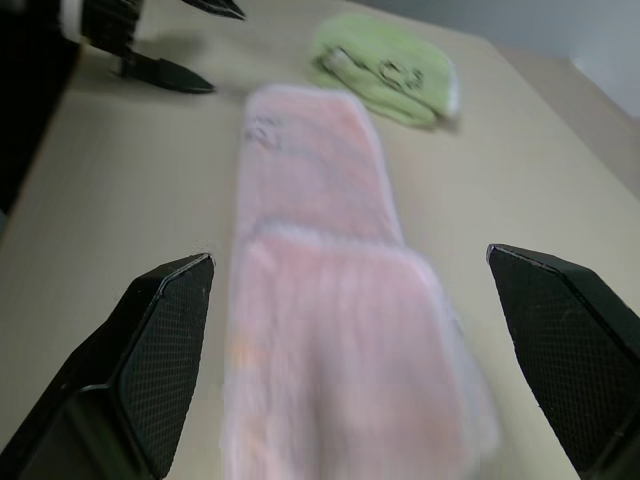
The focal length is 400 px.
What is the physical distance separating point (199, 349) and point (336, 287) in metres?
0.156

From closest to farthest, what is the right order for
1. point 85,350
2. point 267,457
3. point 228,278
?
point 85,350 → point 267,457 → point 228,278

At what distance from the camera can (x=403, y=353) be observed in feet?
0.742

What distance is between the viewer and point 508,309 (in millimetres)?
92

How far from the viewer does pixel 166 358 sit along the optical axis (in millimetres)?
71

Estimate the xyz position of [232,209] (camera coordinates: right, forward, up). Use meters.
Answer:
(-0.059, 0.280, 0.021)

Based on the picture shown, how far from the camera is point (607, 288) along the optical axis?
69 millimetres

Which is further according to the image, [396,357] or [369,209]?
[369,209]

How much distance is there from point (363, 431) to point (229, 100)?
11.79 inches

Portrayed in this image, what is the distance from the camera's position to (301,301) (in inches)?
9.11

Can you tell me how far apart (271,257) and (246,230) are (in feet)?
0.128

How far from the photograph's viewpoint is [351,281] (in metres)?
0.242

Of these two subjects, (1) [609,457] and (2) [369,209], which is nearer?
(1) [609,457]

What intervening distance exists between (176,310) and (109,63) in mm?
362

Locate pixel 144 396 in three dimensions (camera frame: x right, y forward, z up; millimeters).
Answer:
(-27, 62, -25)

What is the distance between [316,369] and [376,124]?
0.925 ft

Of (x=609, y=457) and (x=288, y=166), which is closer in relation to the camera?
(x=609, y=457)

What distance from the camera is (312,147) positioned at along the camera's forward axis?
347 mm

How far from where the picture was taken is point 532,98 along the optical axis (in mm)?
579

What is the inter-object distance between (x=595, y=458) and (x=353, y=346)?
0.162 metres

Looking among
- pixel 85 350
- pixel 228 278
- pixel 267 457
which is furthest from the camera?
pixel 228 278

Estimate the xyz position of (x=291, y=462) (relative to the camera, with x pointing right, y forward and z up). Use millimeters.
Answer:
(-11, 180, -102)

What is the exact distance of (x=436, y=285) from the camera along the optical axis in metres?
0.244
